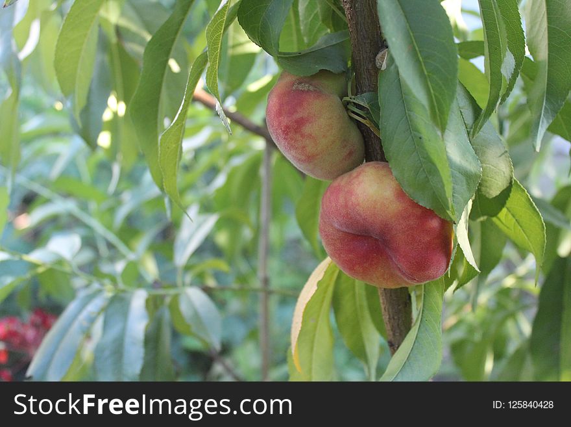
The peach at pixel (383, 231) — how long is it? (Unit: cm)
6.4
The green leaf at pixel (414, 145) is how far from the camera? (Unit: cm)
37.1
From the green leaf at pixel (414, 145), how far is the peach at pixel (383, 231)? (Unit: cm)
4.4
What's the range from the camera to the peach at pixel (383, 231)? (Unit: cm)
39.2
